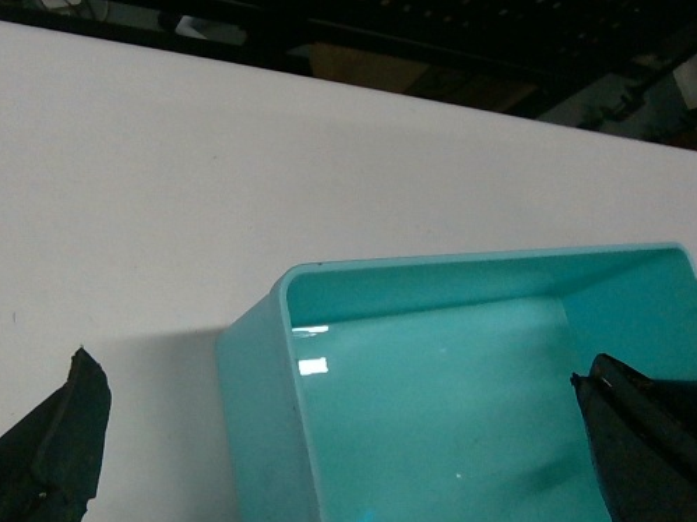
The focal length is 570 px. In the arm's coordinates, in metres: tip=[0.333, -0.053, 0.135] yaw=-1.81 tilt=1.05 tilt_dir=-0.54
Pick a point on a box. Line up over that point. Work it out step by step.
Box: at (408, 440)
Spot straight below the gripper: (132, 475)
Error right in the picture ≈ 0.161 m
Error up in the picture ≈ 0.022 m
Picture right, in the arm's axes = (cos(yaw), sin(yaw)) = (cos(-1.81), sin(-1.81)) = (-0.237, -0.972)
Picture up, in the arm's axes = (-sin(yaw), cos(yaw)) = (0.972, -0.237)
Move = error right · picture right + error up · picture up = 0.161 · (-0.237, -0.972) + 0.022 · (0.972, -0.237) = (-0.017, -0.162) m
Target = tip + move = (0.333, -0.053) + (-0.017, -0.162) = (0.316, -0.215) m
Distance to move = √((-0.017)² + (-0.162)²) = 0.163 m
Lined up already (within 0.02 m)? 0.163 ≥ 0.02, so no
